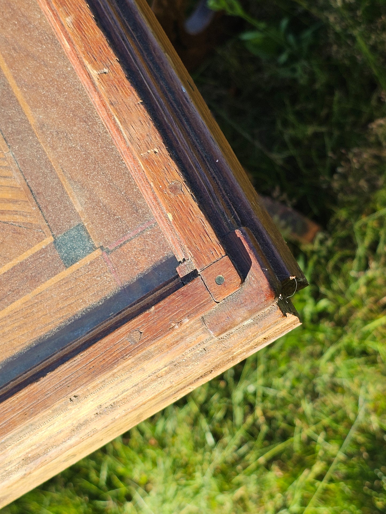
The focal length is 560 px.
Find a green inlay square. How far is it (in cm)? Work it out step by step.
Position in the image: (74, 244)
Edges: (61, 259), (86, 229)
Apparent span = sqrt((86 - 61)^2 + (259 - 229)^2) = 39 px
Actual span ≈ 1.9 cm
Distance from the camera = focal length * actual span / apparent span = 560 * 1.9 / 39 = 27.3 cm
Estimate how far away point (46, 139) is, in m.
0.275
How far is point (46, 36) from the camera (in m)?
0.278
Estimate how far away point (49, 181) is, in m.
0.274
